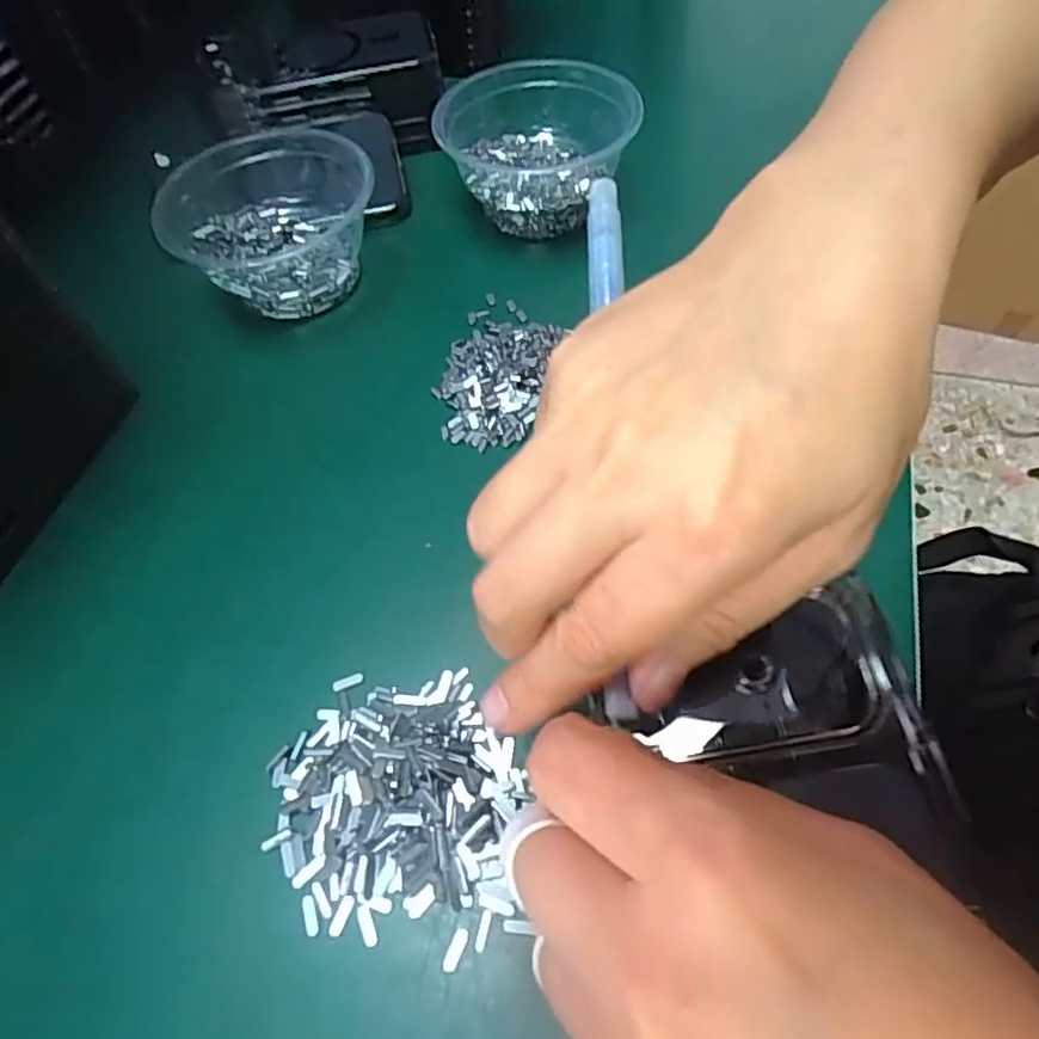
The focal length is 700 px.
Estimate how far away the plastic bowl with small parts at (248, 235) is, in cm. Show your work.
Edges: (151, 224), (364, 224)
Real span ≈ 11.8 cm
Apparent span = 364 - 151 = 213 px
Depth = focal length · real span / apparent span = 700 · 11.8 / 213 = 38.8 cm
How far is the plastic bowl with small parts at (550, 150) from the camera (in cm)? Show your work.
Edges: (431, 123), (642, 123)
Real span ≈ 12.4 cm
Apparent span = 642 - 431 = 211 px
Depth = focal length · real span / apparent span = 700 · 12.4 / 211 = 41.1 cm
